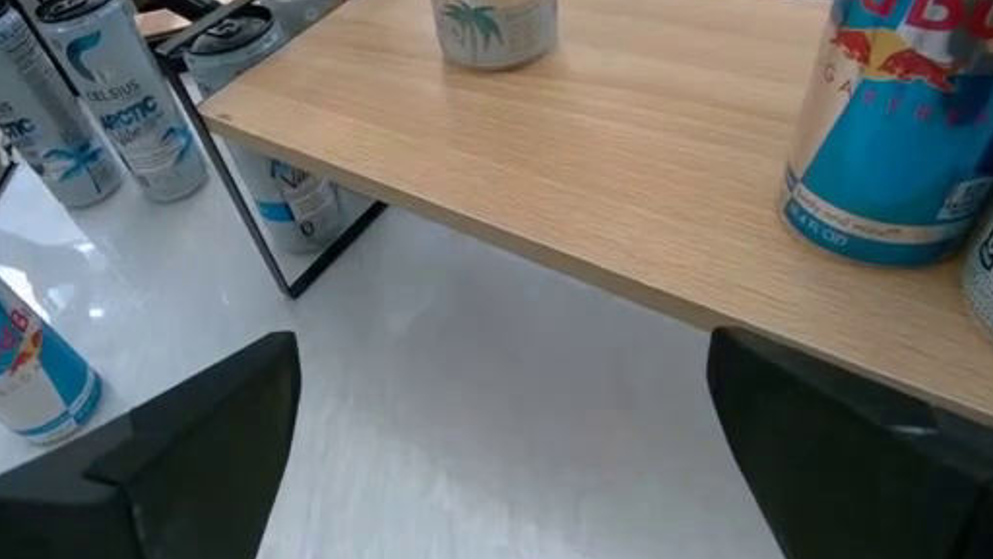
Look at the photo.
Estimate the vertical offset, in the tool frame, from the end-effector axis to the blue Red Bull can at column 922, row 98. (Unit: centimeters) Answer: In end-effector coordinates, the vertical delta from the gripper's pointing axis to the blue Red Bull can at column 922, row 98 is 3.9 cm up.
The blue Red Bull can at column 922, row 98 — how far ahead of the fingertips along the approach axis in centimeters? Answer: Counting only the direction the gripper points, the blue Red Bull can at column 922, row 98 is ahead of the jaw tips by 5.9 cm.
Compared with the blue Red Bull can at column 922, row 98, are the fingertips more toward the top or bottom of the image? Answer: The fingertips are closer to the bottom edge than the blue Red Bull can at column 922, row 98.
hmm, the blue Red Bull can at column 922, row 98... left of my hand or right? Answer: In the photo, the blue Red Bull can at column 922, row 98 is found to the right of the gripper.
